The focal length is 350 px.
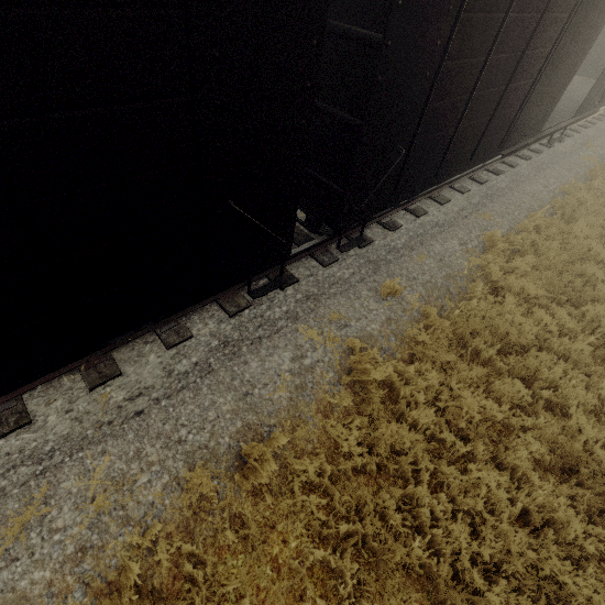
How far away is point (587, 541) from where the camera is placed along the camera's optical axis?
421 centimetres

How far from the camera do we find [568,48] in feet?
23.5

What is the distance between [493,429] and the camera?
557cm

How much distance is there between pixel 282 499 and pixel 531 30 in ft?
26.0

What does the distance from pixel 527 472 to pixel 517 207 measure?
7.22 metres

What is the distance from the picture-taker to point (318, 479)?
4444 millimetres

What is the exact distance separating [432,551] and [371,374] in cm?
208

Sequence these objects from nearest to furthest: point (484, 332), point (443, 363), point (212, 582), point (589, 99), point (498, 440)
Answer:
point (212, 582)
point (498, 440)
point (443, 363)
point (484, 332)
point (589, 99)

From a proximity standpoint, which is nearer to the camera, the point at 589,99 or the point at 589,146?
the point at 589,99

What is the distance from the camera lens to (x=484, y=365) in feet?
21.0

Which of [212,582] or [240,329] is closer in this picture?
[212,582]

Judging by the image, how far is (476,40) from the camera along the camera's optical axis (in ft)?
15.5

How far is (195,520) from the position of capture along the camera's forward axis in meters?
3.96

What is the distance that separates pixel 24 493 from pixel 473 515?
5168 millimetres

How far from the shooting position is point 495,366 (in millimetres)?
6270

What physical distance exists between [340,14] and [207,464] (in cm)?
535

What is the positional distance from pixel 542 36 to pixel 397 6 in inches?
177

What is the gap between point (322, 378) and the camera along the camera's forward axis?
5213 mm

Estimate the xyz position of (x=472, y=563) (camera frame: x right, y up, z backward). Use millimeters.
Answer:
(1951, -3015, -4351)

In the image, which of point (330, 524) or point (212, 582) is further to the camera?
point (330, 524)

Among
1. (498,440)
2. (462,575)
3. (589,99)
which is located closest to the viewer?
(462,575)

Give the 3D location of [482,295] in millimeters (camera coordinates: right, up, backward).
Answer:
(3515, 160, -7143)

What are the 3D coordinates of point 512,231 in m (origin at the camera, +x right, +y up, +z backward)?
(4.79, 1.65, -8.30)
